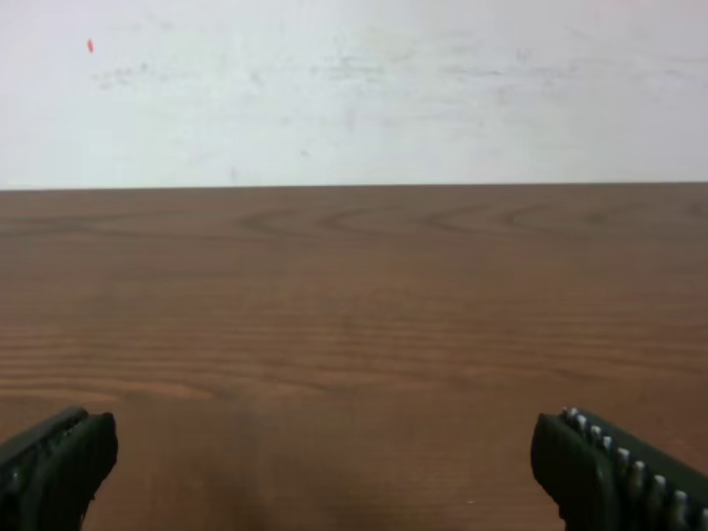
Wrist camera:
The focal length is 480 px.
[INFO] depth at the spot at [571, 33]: 55.7 centimeters
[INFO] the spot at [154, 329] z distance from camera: 36.5 centimeters
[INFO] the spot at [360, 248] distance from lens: 48.7 centimeters
